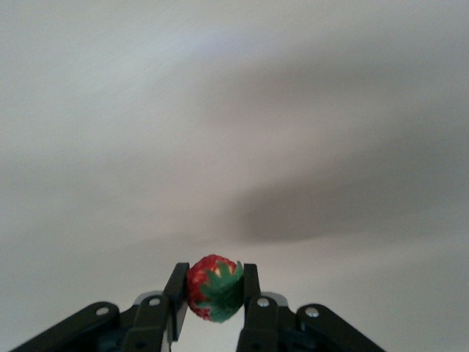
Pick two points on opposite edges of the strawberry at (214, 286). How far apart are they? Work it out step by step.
Actual span ~ 3.1 cm
Endpoints: (214, 254), (214, 321)
Span in the image = 321 - 254 = 67 px
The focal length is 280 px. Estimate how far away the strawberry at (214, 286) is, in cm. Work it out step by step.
Distance from the camera = focal length * actual span / span in the image = 280 * 3.1 / 67 = 13.0 cm
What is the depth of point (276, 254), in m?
0.22
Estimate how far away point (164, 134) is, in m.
0.19
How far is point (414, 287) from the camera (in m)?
0.22
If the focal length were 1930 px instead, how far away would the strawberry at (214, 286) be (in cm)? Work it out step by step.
Distance from the camera = focal length * actual span / span in the image = 1930 * 3.1 / 67 = 89.3 cm
